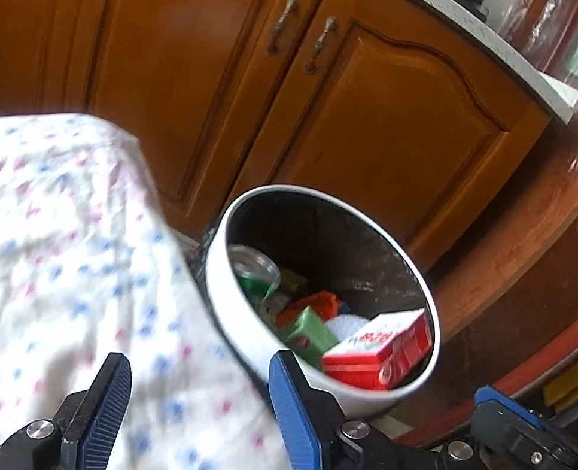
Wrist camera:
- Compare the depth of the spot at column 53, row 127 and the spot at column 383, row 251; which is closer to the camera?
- the spot at column 53, row 127
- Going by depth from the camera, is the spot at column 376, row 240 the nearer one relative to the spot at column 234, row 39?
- yes
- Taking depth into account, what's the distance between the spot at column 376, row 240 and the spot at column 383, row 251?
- 0.012 meters
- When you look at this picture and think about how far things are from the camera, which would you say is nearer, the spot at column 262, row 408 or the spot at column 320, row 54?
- the spot at column 262, row 408
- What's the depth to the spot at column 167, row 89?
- 0.634 meters
